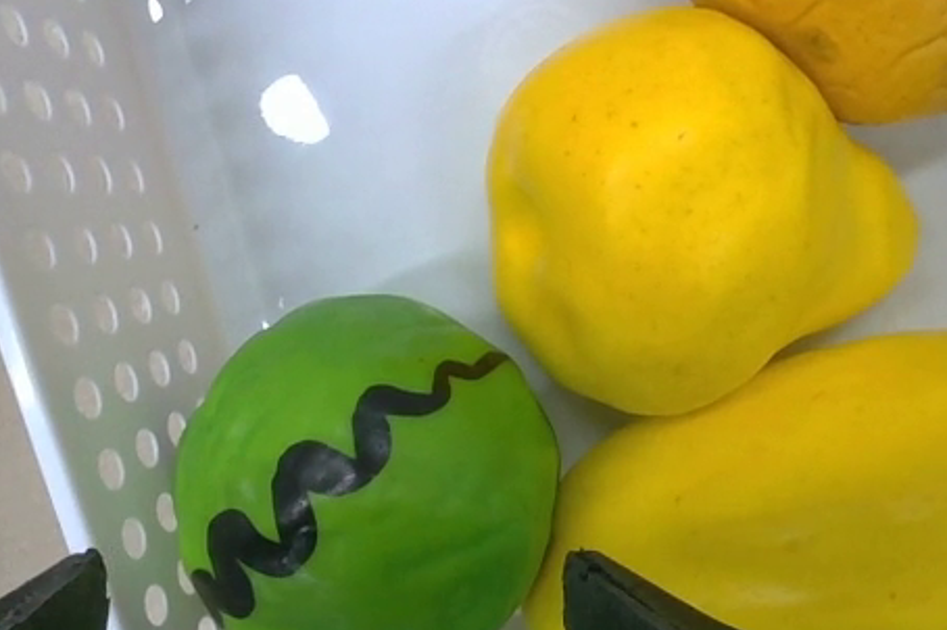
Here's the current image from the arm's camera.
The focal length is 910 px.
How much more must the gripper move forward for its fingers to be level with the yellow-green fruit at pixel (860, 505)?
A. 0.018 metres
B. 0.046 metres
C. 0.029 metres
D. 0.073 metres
A
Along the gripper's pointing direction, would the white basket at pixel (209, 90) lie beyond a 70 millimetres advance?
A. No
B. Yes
B
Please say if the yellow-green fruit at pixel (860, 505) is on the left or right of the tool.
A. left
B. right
B
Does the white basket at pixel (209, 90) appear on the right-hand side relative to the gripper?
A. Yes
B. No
B
